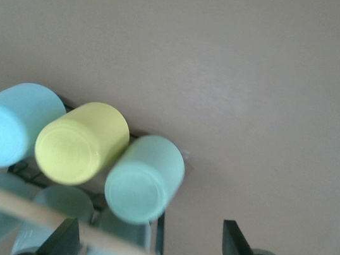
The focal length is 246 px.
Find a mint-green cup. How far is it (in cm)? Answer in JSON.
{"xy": [146, 176], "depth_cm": 21.7}
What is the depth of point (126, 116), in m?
0.363
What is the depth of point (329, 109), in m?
0.365
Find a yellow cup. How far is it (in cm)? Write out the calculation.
Location: (79, 142)
Edge pixels: (61, 116), (102, 169)
Span in the image = sqrt((102 - 61)^2 + (169 - 116)^2) = 67 px
Real span: about 6.0 cm
Distance from the camera = focal length * real span / span in the image = 246 * 6.0 / 67 = 22.0 cm
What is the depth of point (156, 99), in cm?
36.0
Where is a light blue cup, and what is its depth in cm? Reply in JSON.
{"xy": [4, 123], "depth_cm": 19.9}
